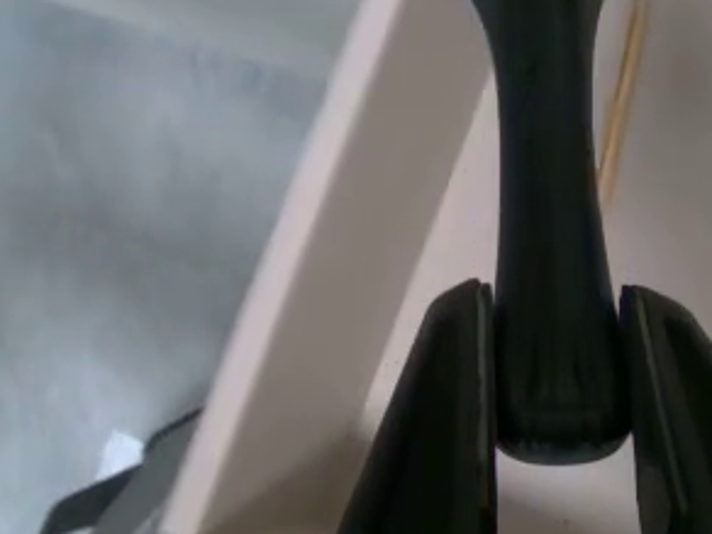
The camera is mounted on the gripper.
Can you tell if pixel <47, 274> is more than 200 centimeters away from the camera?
No
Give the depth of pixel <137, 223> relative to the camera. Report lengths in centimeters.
100.4 centimeters
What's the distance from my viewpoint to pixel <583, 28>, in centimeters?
16.4 centimeters
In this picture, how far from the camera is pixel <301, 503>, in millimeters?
429 millimeters
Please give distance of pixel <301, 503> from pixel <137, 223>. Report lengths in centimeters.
64.1 centimeters
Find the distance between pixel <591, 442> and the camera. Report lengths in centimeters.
11.3 centimeters
